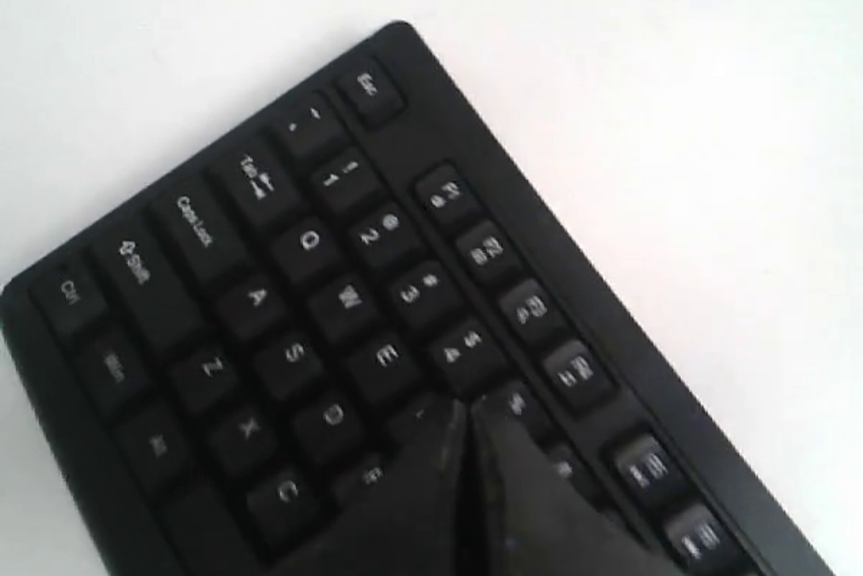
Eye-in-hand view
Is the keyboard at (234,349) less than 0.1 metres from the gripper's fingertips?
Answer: yep
